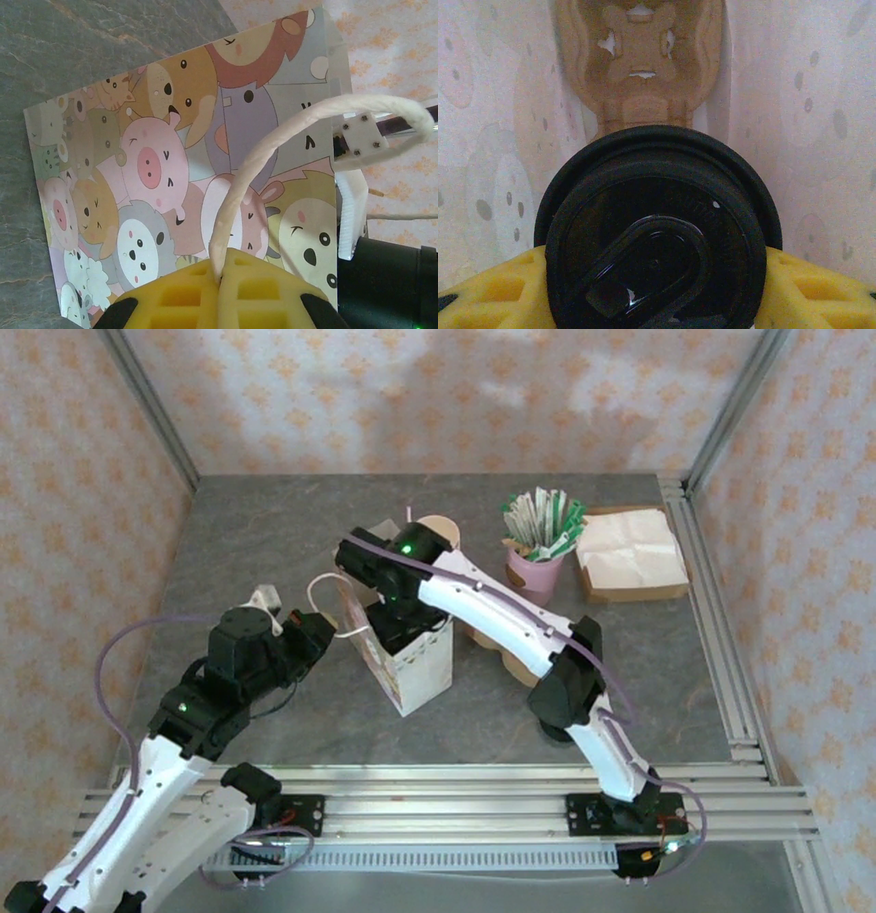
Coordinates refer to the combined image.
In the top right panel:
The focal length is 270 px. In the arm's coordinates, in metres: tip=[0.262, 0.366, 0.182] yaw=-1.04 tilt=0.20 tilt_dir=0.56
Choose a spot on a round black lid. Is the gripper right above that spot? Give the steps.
Round black lid: pixel (657, 198)
Where the gripper would land: (660, 263)
Error right in the image ≈ -0.001 m
Error up in the image ≈ 0.027 m
Image right, in the arm's axes = (cos(yaw), sin(yaw)) = (cos(-1.04), sin(-1.04)) = (0.506, -0.862)
Image up, in the arm's axes = (-sin(yaw), cos(yaw)) = (0.862, 0.506)
Move = error right * image right + error up * image up = -0.001 * (0.506, -0.862) + 0.027 * (0.862, 0.506) = (0.023, 0.015) m
New position = tip + move = (0.262, 0.366) + (0.023, 0.015) = (0.285, 0.381) m
Distance to move = sqrt(0.023^2 + 0.015^2) = 0.027 m
Lined up (within 0.02 m)? 0.027 >= 0.02, so no
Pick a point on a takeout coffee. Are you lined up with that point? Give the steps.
Takeout coffee: pixel (657, 240)
Where the gripper would land: (660, 263)
Error right in the image ≈ -0.001 m
Error up in the image ≈ 0.016 m
Image right, in the arm's axes = (cos(yaw), sin(yaw)) = (cos(-1.04), sin(-1.04)) = (0.506, -0.862)
Image up, in the arm's axes = (-sin(yaw), cos(yaw)) = (0.862, 0.506)
Move = error right * image right + error up * image up = -0.001 * (0.506, -0.862) + 0.016 * (0.862, 0.506) = (0.013, 0.009) m
New position = tip + move = (0.262, 0.366) + (0.013, 0.009) = (0.275, 0.375) m
Distance to move = sqrt(0.013^2 + 0.009^2) = 0.016 m
Lined up (within 0.02 m)? 0.016 < 0.02, so yes
